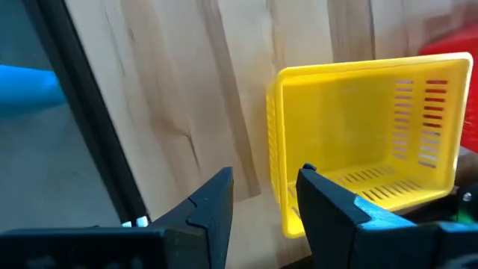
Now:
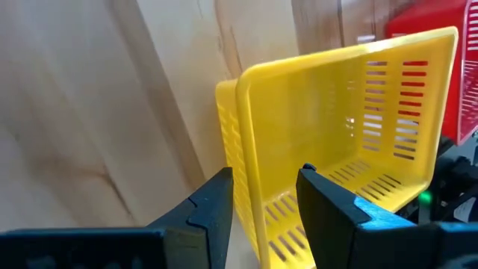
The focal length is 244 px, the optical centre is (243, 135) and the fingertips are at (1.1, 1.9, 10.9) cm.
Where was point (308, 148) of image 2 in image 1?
[337, 145]
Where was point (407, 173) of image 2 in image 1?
[428, 180]
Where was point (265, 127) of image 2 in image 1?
[299, 121]
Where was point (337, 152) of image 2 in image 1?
[367, 154]
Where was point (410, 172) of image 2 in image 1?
[431, 179]
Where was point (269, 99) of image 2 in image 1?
[305, 100]
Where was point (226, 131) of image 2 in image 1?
[269, 117]
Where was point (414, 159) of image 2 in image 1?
[436, 168]
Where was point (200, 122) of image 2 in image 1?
[253, 110]
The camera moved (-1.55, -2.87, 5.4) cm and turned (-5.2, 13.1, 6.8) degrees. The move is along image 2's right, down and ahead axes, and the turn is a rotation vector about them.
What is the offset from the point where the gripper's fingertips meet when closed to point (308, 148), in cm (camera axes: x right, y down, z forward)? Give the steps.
Match in image 1: (337, 145)
Lens distortion: small
With the camera's turn undone = (337, 145) rotated by (5.2, -13.1, -6.8) degrees = (277, 115)
Disparity in y = 115 − 148 = -33 px
Pixels from centre = 115 − 135 = -20 px
Depth = (focal length × move down − pixels from centre × move ahead) / disparity = (244 × (-2.87) − (-20) × 5.4) / (-33) = (-700.28 − (-108)) / (-33) = -592.28 / (-33) = 17.9 cm
Right of the camera = (x − centre x) × depth / focal length = (308 − 243) × 17.9 / 244 = 4.8 cm
Down from the camera = (y − centre y) × depth / focal length = (148 − 135) × 17.9 / 244 = 1.0 cm
Offset = (right, down, depth) − fingertips = (4.8, 1.0, 17.9) − (1.1, 1.9, 10.9) = (3.7, -0.9, 7.0) cm
Between the fingers? no
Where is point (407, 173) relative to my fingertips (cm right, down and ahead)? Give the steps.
Match in image 1: (428, 180)
Lens distortion: small
With the camera's turn undone = (428, 180) rotated by (5.2, -13.1, -6.8) degrees = (353, 137)
Disparity in x = 353 − 407 = -54 px
Pixels from centre = 353 − 243 = 110 px
Depth = (focal length × move right − pixels from centre × move ahead) / disparity = (244 × (-1.55) − 110 × 5.4) / (-54) = (-378.2 − 594) / (-54) = -972.2 / (-54) = 18.0 cm
Right of the camera ≈ 12.3 cm
Down from the camera ≈ 2.8 cm
Offset = (right, down, depth) − fingertips = (12.3, 2.8, 18.0) − (1.1, 1.9, 10.9) = (11.2, 0.9, 7.1) cm
Between the fingers? no
